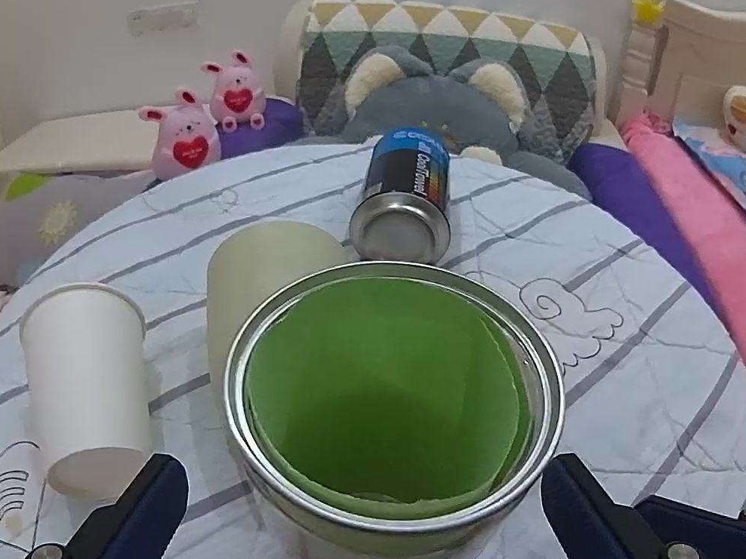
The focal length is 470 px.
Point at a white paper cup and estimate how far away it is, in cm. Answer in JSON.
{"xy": [84, 331], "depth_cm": 19.3}
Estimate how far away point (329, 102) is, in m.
0.955
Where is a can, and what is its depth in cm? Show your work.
Pixel: (399, 222)
Opposite edges: (362, 191), (448, 198)
Apparent span = √((448 - 362)² + (198 - 191)²) = 86 px
Physical span ≈ 5.6 cm
Distance from the camera = focal length × physical span / apparent span = 470 × 5.6 / 86 = 30.6 cm
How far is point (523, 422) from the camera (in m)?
0.089
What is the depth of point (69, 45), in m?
1.154
